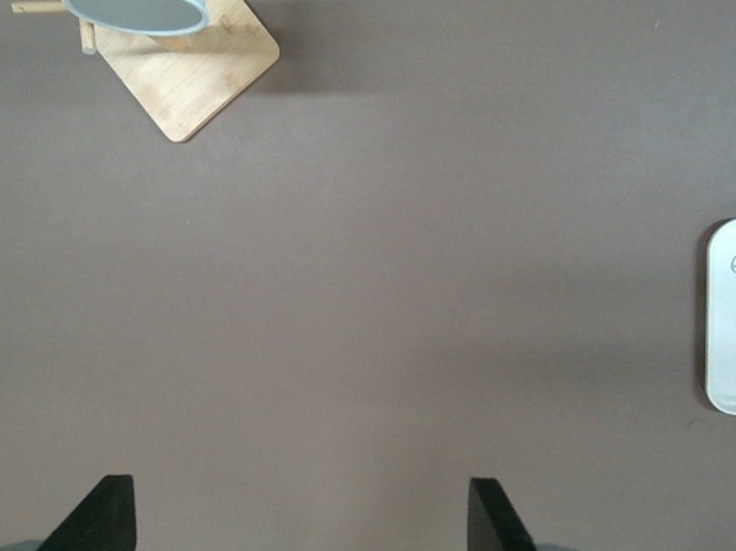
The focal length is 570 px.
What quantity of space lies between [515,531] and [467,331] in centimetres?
54.4

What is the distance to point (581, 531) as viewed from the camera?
686 mm

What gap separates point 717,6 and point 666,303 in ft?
1.012

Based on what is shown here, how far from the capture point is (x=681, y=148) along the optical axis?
622 millimetres

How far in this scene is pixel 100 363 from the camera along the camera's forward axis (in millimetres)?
679

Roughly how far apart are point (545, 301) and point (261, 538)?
1.500 ft

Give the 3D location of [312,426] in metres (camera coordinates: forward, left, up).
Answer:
(0.680, 0.068, -0.183)

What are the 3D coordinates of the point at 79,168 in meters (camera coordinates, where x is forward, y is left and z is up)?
(0.646, 0.337, 0.125)

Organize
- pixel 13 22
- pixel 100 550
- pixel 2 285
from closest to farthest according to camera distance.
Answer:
pixel 100 550, pixel 13 22, pixel 2 285

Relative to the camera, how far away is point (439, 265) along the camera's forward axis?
0.648 m

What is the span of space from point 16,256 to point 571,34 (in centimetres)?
68.0

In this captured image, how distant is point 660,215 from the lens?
63.2 centimetres

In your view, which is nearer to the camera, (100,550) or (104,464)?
(100,550)

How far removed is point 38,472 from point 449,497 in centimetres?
52.8

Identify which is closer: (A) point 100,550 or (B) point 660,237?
(A) point 100,550

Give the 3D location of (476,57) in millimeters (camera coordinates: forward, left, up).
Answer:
(616, -114, 231)

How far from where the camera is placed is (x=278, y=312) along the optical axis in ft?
2.172

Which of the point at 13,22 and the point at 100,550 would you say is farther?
the point at 13,22

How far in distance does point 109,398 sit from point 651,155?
68.9cm

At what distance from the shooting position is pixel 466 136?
2.059 ft

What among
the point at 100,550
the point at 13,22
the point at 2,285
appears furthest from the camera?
the point at 2,285

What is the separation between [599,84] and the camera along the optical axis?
24.23 inches

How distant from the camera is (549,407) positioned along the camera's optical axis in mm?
666
